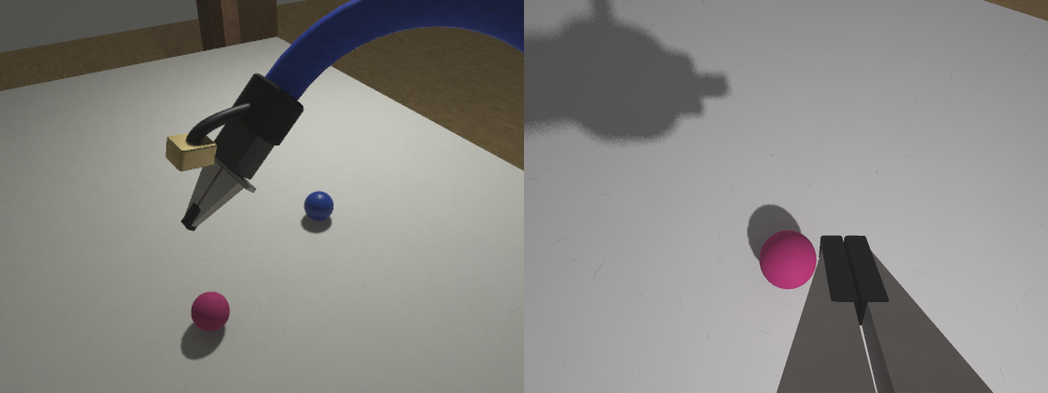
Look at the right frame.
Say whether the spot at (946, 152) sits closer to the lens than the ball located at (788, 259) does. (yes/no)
no
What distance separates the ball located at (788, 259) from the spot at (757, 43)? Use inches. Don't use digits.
eleven inches
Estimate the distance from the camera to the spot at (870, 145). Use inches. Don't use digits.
thirteen inches
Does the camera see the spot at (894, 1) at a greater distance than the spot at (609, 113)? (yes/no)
yes
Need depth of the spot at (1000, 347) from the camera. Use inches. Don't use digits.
twelve inches
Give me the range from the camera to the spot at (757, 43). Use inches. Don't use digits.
fourteen inches
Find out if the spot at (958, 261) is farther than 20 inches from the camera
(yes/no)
no
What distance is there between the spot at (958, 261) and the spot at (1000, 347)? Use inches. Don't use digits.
four inches
